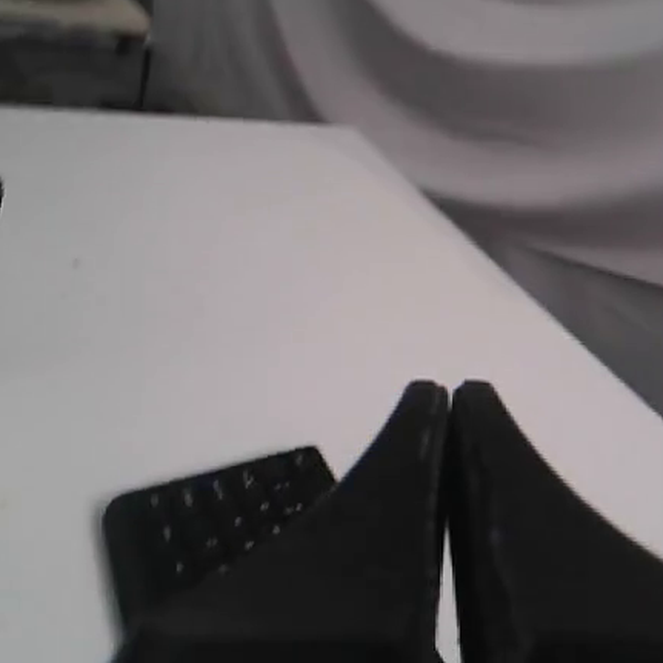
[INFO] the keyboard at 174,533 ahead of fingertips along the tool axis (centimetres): 26.5
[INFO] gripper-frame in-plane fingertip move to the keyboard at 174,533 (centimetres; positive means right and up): (-15.3, -23.0)
